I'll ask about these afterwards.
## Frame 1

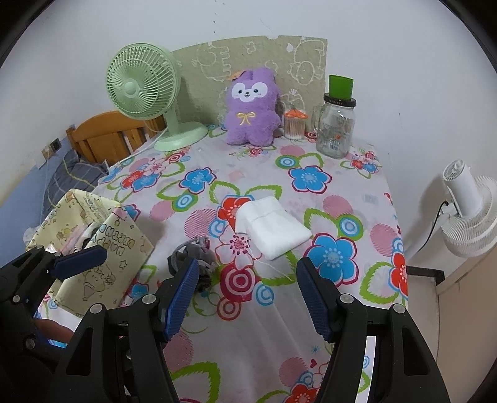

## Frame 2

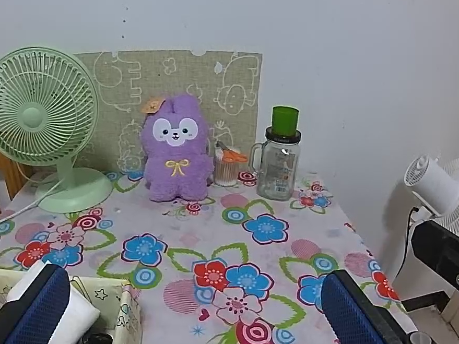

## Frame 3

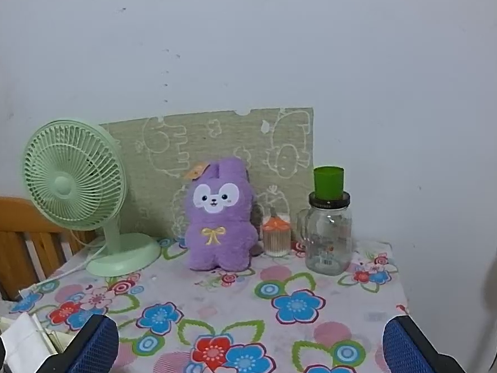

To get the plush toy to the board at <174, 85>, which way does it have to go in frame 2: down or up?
up
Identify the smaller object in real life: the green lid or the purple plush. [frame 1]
green lid
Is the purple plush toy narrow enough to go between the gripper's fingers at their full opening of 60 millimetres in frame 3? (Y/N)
N
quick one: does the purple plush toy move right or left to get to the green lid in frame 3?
right
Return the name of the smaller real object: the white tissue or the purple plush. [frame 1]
white tissue
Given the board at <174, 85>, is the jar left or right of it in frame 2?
right
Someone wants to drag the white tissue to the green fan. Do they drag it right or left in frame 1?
left
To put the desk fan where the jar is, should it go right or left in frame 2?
right
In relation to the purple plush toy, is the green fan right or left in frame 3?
left
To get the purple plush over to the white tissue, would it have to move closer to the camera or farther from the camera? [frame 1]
closer
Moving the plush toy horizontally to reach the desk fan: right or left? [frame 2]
left
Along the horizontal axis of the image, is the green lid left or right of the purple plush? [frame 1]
right
